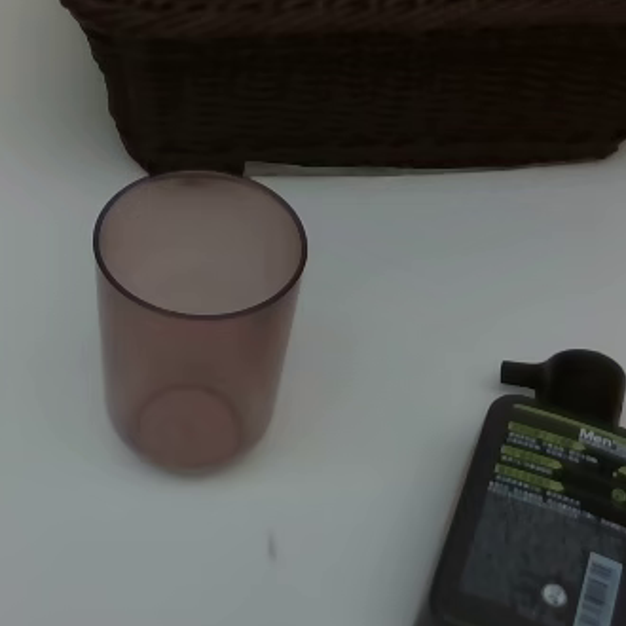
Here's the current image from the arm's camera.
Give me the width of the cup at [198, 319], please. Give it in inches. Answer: approx. 2.5 in
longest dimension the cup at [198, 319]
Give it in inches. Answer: approx. 4.4 in
